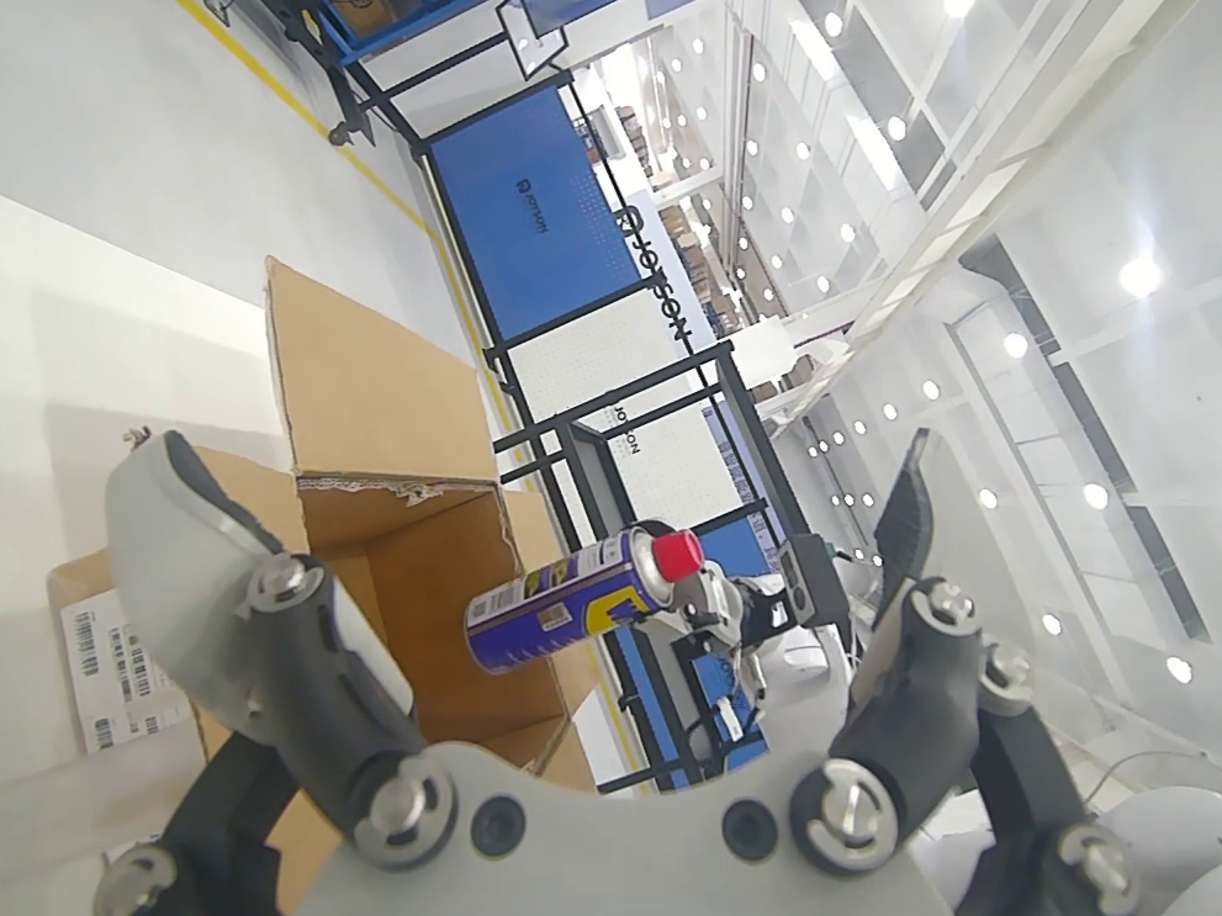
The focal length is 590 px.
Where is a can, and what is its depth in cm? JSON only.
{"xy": [620, 578], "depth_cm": 41.9}
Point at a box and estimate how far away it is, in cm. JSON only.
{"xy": [374, 466], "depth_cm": 36.7}
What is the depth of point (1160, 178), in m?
4.016
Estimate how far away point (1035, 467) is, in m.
5.350
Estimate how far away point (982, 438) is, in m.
5.661
